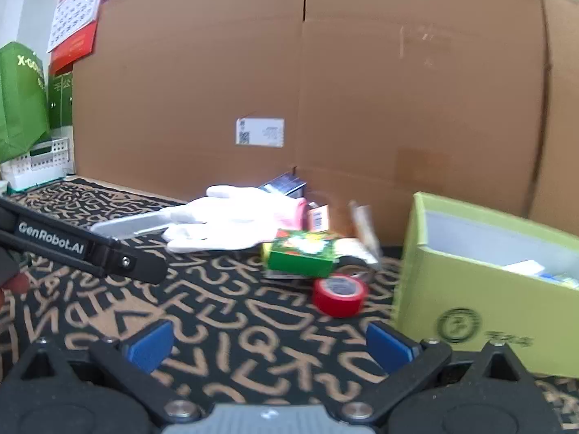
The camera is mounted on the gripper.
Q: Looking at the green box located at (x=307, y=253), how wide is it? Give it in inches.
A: 2.4 in
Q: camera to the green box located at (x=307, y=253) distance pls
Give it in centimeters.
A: 27.5 cm
